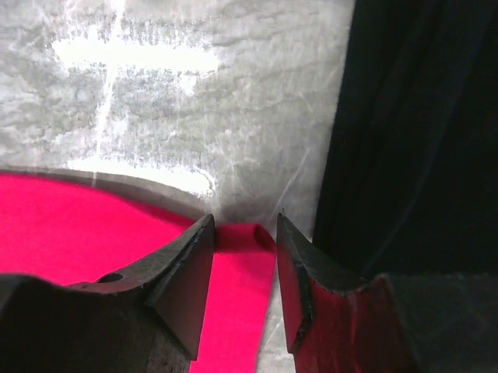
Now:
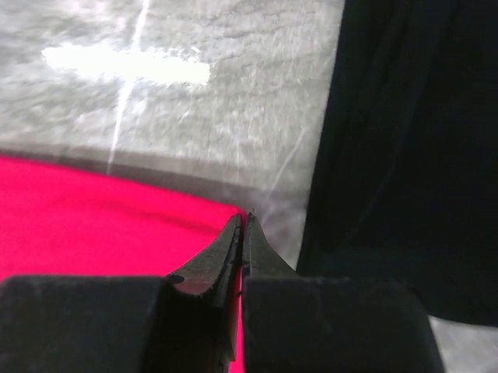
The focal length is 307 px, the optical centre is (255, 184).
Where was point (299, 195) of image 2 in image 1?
[303, 221]
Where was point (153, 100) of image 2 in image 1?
[135, 119]
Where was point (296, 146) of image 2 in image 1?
[300, 168]
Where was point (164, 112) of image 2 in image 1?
[148, 132]
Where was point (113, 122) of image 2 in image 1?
[93, 143]
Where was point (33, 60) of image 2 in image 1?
[1, 75]
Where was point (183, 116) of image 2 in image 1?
[169, 136]
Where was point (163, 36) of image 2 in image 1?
[143, 46]
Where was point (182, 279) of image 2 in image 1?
on the gripper
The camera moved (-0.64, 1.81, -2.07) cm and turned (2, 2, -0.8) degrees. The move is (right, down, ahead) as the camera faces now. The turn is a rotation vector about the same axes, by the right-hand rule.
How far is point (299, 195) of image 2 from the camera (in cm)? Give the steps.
In image 1: (303, 221)
Lens distortion: small
Without the rotation = (303, 221) rotated by (-2, -2, 0.8) degrees = (292, 232)
Disparity in y = 232 - 195 = 37 px
Pixels from centre = 232 - 184 = 48 px
Depth = (focal length * move down - pixels from centre * move ahead) / disparity = (307 * 1.81 - 48 * (-2.07)) / 37 = (555.67 - (-99.36)) / 37 = 655.03 / 37 = 17.7 cm
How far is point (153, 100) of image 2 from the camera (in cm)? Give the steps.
In image 1: (135, 119)
Lens distortion: small
Without the rotation = (135, 119) rotated by (-2, -2, 0.8) degrees = (124, 128)
Disparity in x = 124 - 153 = -29 px
Pixels from centre = 124 - 255 = -131 px
Depth = (focal length * move right - pixels from centre * move ahead) / disparity = (307 * (-0.64) - (-131) * (-2.07)) / (-29) = (-196.48 - 271.17) / (-29) = -467.65 / (-29) = 16.1 cm
